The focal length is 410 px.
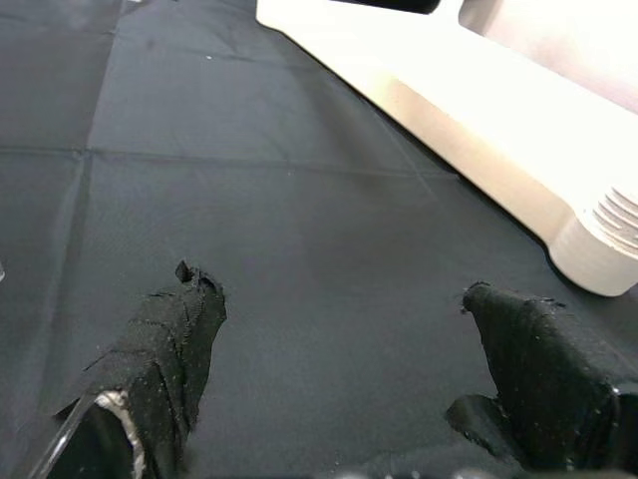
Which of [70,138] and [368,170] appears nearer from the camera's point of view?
[70,138]

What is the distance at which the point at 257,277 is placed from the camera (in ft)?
0.636

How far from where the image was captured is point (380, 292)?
0.206 meters

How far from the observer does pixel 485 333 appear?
9.6 centimetres

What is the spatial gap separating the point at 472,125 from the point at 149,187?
246 mm

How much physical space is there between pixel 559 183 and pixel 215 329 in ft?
0.938

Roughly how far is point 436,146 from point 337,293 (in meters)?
0.198

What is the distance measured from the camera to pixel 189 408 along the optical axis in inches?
3.18

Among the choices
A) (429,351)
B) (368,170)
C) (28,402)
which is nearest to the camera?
(28,402)

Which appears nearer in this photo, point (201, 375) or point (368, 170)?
point (201, 375)

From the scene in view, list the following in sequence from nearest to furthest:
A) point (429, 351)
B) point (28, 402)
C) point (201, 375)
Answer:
point (201, 375) → point (28, 402) → point (429, 351)

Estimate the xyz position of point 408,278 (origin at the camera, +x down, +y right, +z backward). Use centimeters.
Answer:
(2.2, 4.6, -22.0)

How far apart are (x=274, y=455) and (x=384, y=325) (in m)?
0.078

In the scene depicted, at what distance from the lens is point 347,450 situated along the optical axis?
0.472ft

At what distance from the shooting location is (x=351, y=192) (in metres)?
0.270

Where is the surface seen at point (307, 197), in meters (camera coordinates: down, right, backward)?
(-0.026, -0.009, -0.252)

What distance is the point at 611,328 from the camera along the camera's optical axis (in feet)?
0.761

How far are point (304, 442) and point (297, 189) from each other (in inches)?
6.02

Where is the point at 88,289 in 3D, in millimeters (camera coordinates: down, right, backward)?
(21, -95, -165)

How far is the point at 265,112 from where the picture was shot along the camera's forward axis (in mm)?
323

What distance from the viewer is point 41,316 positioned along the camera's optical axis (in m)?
0.152

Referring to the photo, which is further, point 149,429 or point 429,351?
point 429,351

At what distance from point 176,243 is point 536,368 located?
0.164 m
